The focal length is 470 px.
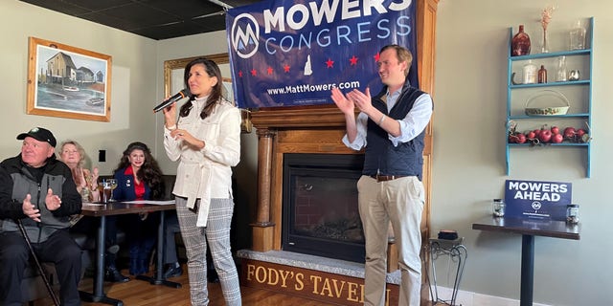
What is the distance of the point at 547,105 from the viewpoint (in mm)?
2838

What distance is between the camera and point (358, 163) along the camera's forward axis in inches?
126

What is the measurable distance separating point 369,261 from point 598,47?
1.83 metres

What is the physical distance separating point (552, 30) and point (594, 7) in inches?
9.6

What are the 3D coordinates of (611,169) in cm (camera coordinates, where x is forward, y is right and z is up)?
(268, 175, -10)

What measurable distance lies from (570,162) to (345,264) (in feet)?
5.07

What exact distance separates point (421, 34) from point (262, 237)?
1.82 m

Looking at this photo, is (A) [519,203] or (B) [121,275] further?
(B) [121,275]

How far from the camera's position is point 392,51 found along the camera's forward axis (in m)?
2.32

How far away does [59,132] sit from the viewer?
13.3ft

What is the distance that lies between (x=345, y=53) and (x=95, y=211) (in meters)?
1.86

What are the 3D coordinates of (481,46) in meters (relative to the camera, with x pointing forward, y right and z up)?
(3.06, 1.15, 0.70)

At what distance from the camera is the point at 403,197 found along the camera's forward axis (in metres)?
2.24

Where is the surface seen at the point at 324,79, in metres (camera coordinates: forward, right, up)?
(3.22, 0.12, 0.51)

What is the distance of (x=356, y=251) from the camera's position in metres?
3.25

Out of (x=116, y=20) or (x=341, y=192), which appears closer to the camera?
(x=341, y=192)

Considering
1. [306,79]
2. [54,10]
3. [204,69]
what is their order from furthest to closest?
[54,10] > [306,79] > [204,69]

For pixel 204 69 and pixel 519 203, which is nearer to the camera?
pixel 204 69

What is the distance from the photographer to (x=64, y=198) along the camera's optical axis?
2.70 meters

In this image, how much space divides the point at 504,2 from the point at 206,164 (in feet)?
7.15

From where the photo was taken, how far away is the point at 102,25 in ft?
14.4

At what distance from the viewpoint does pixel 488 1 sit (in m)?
3.04

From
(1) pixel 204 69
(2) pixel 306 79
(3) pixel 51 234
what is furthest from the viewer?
(2) pixel 306 79
